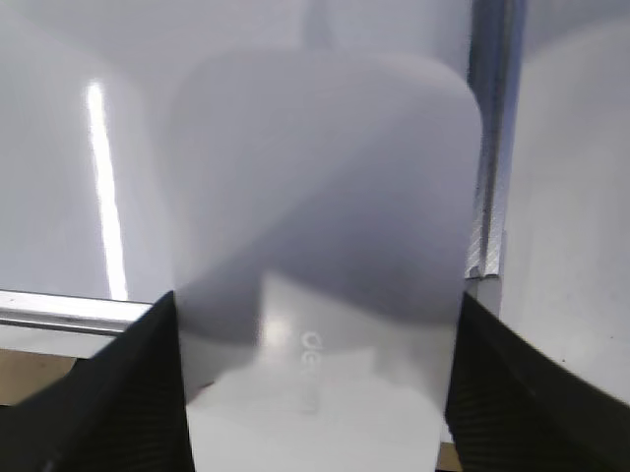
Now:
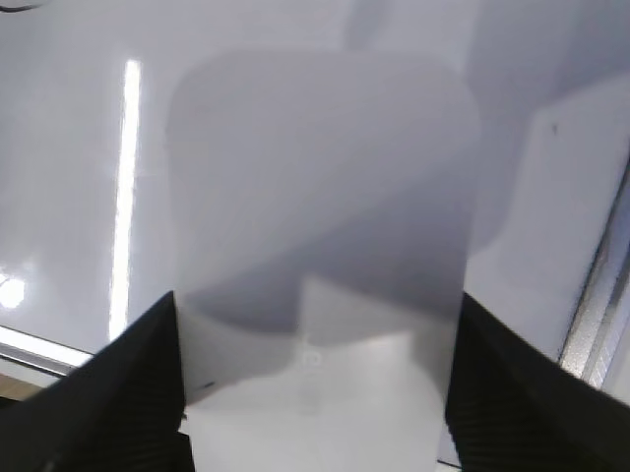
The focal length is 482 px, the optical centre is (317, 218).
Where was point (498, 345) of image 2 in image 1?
on the gripper
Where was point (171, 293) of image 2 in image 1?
on the gripper
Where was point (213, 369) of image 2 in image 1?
moved
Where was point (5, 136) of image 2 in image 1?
out of view
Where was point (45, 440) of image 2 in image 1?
on the gripper
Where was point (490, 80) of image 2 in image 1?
out of view
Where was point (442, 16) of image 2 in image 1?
out of view
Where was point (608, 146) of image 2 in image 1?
out of view
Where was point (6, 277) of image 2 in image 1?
out of view
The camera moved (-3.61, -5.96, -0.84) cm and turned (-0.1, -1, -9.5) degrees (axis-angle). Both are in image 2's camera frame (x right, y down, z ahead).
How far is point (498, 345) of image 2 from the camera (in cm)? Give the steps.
Match in image 1: it moves with the camera, so can't triangulate
Depth by eye ≈ 8.9 cm
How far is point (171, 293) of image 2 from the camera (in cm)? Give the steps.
Match in image 1: it moves with the camera, so can't triangulate
Depth by eye ≈ 11.3 cm
